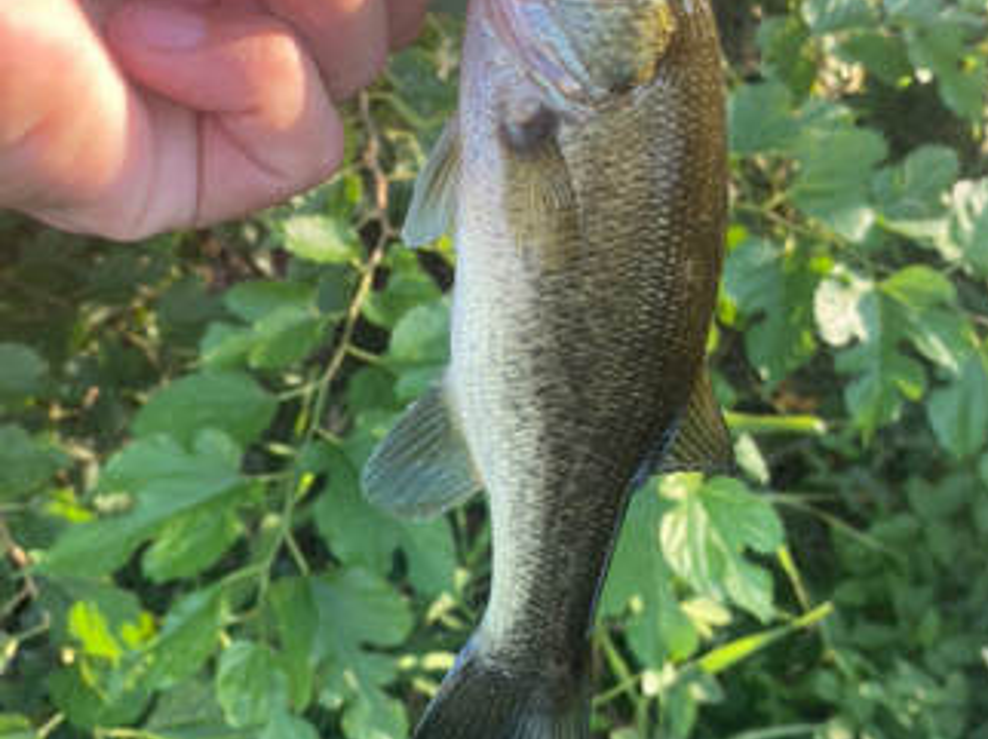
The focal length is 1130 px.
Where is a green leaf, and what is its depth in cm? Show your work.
Position in the image: (154, 501)
Edges: (38, 571), (234, 443)
Size in the image = √((234 − 38)² + (571 − 443)²) = 234 px
Actual size ≈ 7.5 cm
Distance from the camera = focal length × actual size ÷ size in the image = 1130 × 7.5 ÷ 234 = 36.2 cm
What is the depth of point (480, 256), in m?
0.291
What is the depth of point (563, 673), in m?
0.310
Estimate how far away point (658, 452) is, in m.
0.300
